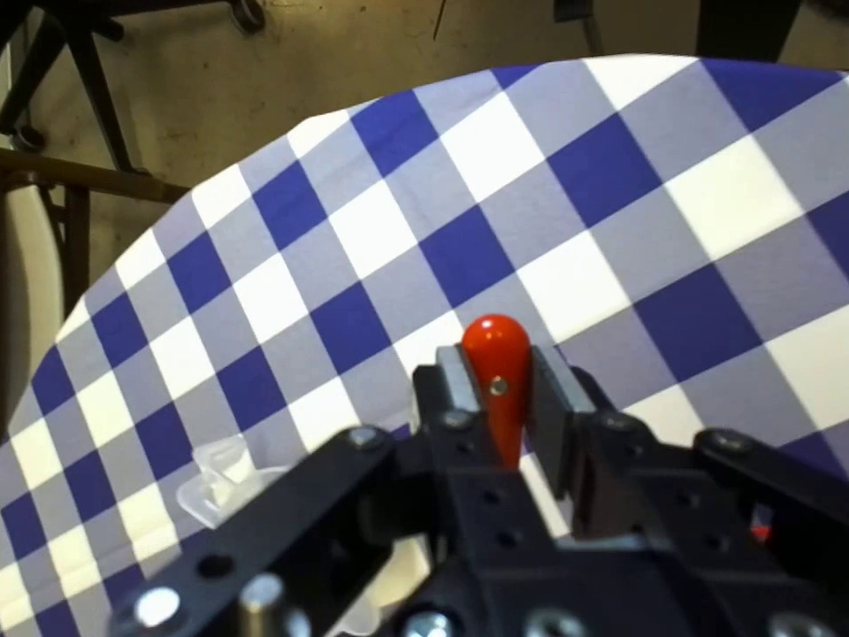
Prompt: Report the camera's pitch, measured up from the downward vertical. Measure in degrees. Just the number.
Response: 21

